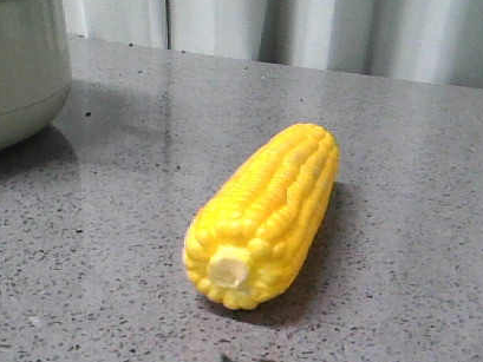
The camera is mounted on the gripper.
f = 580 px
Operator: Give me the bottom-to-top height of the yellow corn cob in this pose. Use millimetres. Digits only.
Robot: 49
